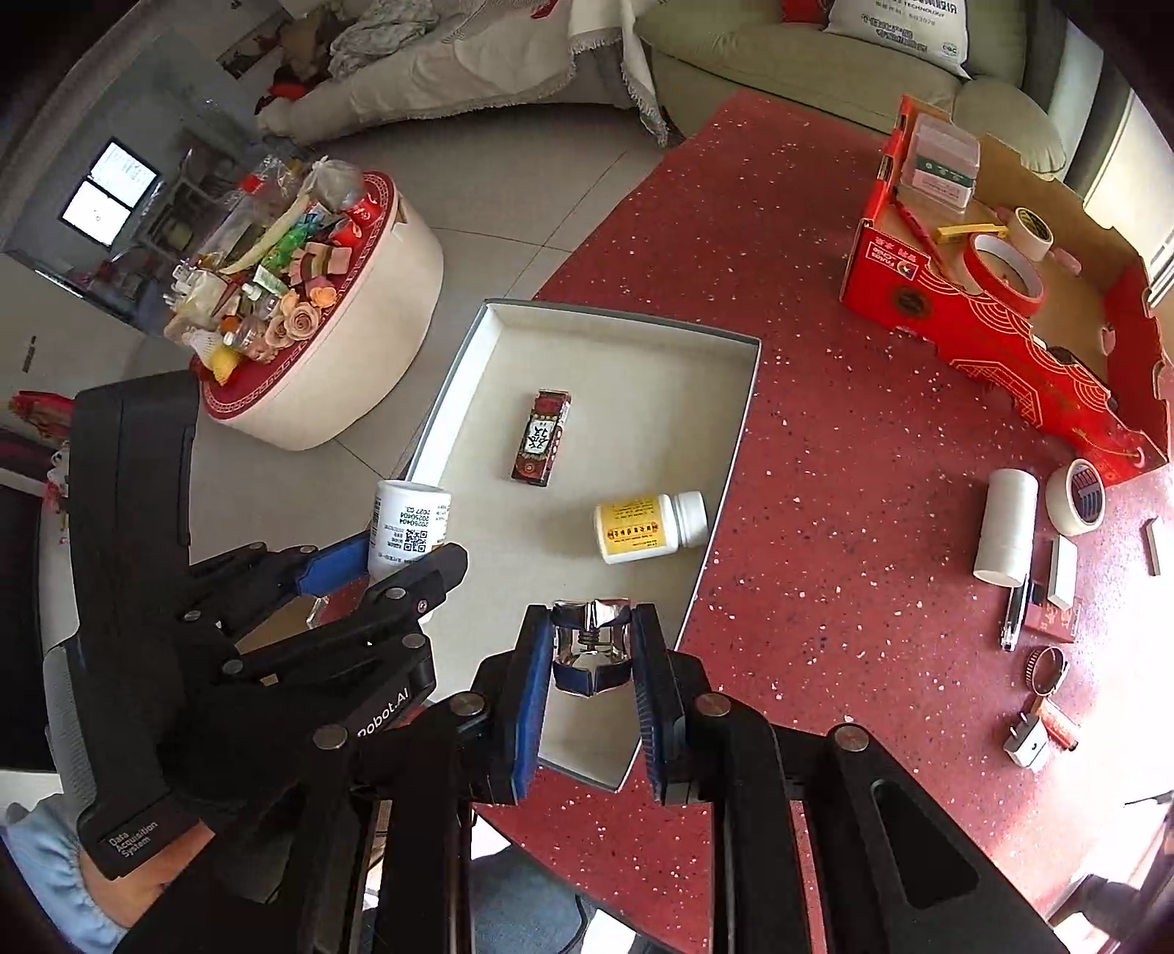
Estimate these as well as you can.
<question>Does the bottle at x=642, y=528 measure less than 0.7 in from side to side? True or false?</question>
<answer>false</answer>
<question>What's the distance to the bottle at x=642, y=528 from the camera position? Measure in inches. Digits only.</question>
<answer>9.7</answer>
<question>Measure longest side of the bottle at x=642, y=528. Measure in inches. Digits only.</question>
<answer>2.4</answer>
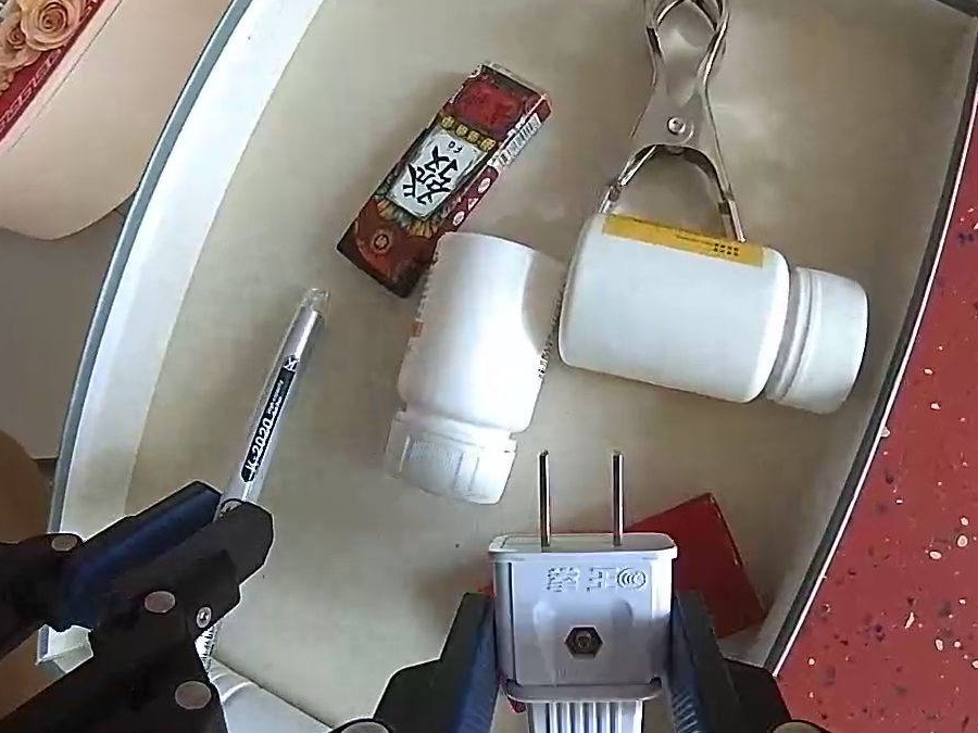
<question>What's the distance to the bottle at x=669, y=306 from the camera position? Measure in inches. Digits only.</question>
<answer>5.1</answer>
